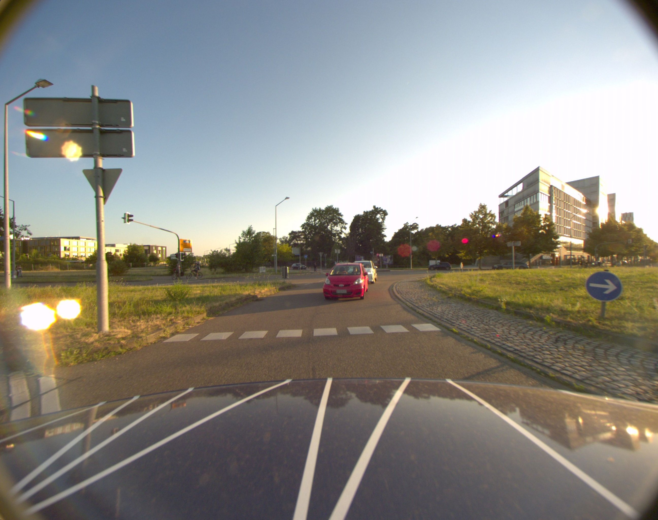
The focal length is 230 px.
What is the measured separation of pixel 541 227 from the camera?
4345 cm

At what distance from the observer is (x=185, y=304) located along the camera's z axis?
846 cm

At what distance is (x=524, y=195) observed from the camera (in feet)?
250

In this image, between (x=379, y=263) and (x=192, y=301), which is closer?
(x=192, y=301)

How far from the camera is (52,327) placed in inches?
220

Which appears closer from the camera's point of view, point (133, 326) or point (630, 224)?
point (133, 326)

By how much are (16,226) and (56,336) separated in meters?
39.4

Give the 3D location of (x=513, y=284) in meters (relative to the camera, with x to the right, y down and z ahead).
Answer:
(9.10, 1.08, 11.48)

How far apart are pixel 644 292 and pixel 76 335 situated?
16673mm

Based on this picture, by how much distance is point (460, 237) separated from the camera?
47.1m

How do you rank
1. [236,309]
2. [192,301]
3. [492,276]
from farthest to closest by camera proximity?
[492,276], [192,301], [236,309]

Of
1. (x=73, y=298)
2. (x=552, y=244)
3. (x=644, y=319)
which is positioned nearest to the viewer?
(x=644, y=319)

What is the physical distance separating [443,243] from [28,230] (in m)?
63.8

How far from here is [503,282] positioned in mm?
12635

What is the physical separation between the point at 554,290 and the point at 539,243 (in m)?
44.8

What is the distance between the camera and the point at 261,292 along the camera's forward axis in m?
11.5

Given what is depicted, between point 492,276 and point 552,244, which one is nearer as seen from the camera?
point 492,276

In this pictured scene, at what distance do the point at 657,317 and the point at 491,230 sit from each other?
1894 inches

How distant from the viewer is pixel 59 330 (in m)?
5.06

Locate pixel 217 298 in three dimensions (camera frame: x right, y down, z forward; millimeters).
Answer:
(-4646, 1487, 9520)

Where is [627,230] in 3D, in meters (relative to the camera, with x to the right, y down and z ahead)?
(73.27, -7.92, 56.98)

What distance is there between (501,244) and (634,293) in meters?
41.3

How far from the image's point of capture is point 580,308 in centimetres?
539
